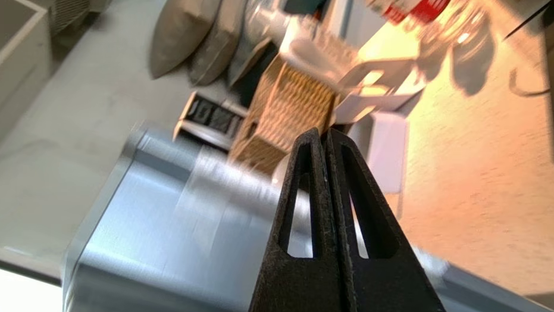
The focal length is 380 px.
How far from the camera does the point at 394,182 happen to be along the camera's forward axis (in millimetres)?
511

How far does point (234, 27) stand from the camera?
4.270 ft

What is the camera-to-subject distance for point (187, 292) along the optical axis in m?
0.148

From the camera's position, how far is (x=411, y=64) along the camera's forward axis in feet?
1.896

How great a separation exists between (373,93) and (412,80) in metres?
0.060

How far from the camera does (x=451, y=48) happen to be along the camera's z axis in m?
0.535

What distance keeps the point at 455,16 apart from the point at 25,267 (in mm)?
738

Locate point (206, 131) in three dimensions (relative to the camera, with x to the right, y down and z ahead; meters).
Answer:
(-0.198, -0.068, 1.075)

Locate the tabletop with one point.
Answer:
(480, 200)

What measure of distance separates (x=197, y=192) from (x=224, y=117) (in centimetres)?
93.5

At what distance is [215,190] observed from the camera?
0.166 meters

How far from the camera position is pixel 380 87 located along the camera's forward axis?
0.588 metres

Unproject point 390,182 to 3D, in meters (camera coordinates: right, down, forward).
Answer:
(0.152, 0.036, 0.509)

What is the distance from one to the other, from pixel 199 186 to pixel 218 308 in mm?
50

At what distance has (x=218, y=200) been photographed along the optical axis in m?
0.165

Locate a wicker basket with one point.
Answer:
(284, 108)
